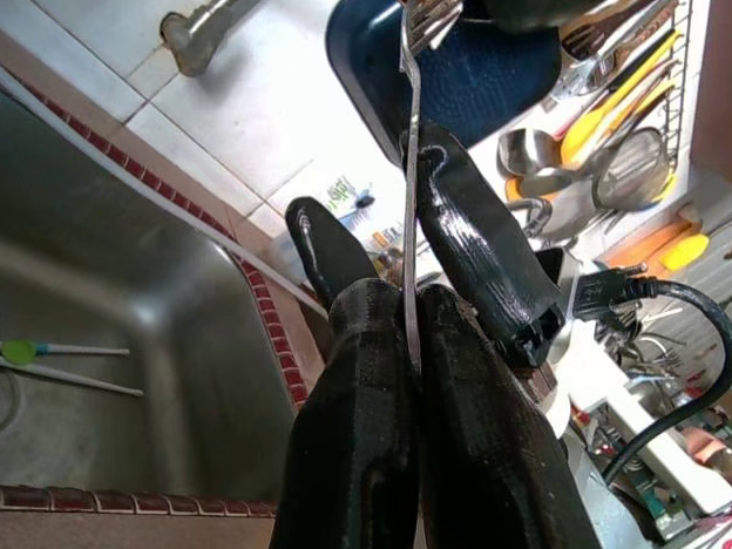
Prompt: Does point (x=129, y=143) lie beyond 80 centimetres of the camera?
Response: Nope

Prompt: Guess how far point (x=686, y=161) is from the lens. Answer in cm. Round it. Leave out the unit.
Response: 97

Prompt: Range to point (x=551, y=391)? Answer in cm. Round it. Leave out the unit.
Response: 17

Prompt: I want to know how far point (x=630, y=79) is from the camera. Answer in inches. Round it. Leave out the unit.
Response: 27

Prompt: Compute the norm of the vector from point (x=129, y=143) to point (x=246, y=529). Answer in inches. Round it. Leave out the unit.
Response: 15

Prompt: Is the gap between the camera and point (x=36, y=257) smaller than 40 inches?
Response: Yep

